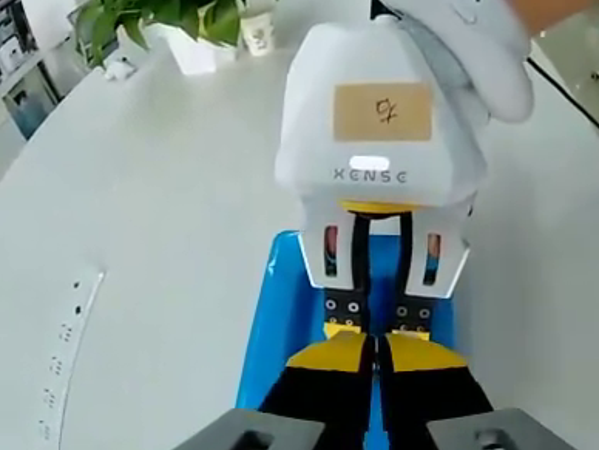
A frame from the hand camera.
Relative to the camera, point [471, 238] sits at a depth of 24.9 cm.
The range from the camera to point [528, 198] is 25.5 cm.
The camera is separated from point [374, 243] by 21.9 cm.
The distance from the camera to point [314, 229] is 16.3 cm.
